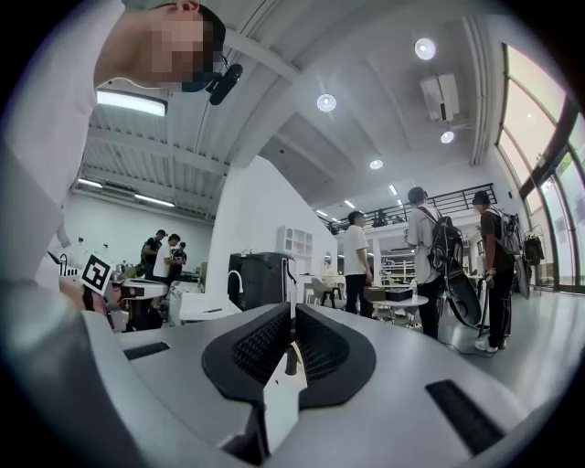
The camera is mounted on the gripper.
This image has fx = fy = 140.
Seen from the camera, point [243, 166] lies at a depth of 1.85 metres.
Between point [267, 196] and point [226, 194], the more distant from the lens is point [267, 196].
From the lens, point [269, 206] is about 3.05 metres away.
